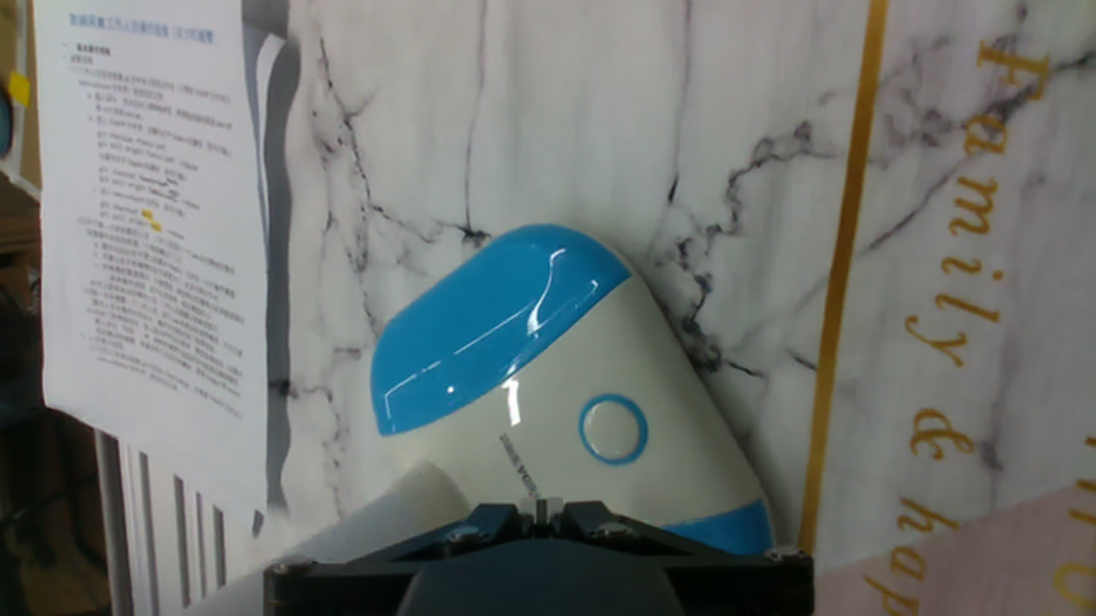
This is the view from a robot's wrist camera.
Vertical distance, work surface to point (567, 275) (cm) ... 2
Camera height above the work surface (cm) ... 26
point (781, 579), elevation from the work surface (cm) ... 16
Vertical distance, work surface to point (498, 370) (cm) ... 3
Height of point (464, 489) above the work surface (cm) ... 3
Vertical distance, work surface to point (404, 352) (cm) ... 3
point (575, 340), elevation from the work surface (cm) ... 3
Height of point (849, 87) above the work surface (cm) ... 0
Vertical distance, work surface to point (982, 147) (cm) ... 0
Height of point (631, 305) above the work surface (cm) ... 2
